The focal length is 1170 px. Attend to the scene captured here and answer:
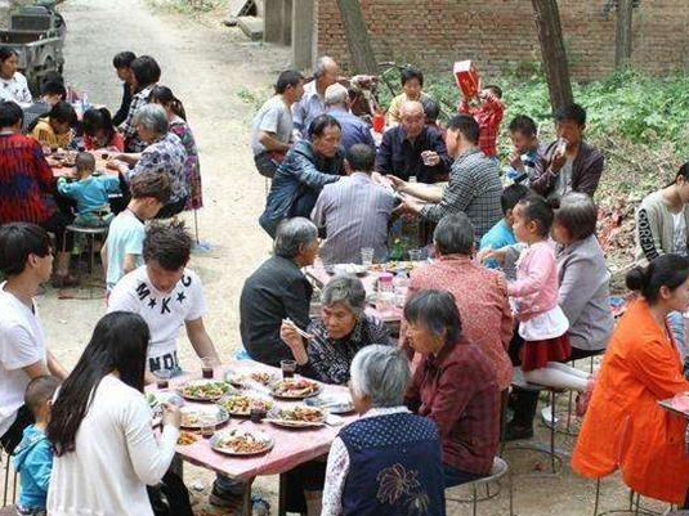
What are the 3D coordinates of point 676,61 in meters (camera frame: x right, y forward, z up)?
(5.94, 20.98, 3.52)

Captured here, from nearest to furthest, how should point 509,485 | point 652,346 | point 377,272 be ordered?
1. point 652,346
2. point 509,485
3. point 377,272

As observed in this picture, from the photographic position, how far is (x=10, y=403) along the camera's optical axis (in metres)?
5.88

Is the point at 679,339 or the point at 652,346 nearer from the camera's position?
the point at 652,346

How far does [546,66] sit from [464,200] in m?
4.52

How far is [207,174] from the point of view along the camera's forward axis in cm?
1478

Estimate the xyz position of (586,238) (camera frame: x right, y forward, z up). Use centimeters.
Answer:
(153, 741, 12)

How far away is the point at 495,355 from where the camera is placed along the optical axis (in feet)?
21.9

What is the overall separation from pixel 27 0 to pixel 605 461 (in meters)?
25.5

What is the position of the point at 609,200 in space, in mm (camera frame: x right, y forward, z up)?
(2781, 12311, 607)

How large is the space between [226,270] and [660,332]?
19.9ft

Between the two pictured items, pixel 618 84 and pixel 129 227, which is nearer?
pixel 129 227

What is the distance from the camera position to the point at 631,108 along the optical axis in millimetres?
15357

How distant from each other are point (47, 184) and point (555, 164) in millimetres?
4417

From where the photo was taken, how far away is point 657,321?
240 inches

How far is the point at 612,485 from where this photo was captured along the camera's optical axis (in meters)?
7.28

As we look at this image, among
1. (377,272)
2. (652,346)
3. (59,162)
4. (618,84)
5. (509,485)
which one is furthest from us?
(618,84)

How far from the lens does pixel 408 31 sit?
66.9ft

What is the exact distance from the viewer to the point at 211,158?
15.6 metres

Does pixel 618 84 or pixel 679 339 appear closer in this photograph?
pixel 679 339

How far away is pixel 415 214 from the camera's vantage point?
31.2ft

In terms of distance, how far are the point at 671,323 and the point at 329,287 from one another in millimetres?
2422

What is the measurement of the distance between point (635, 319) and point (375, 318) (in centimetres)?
142
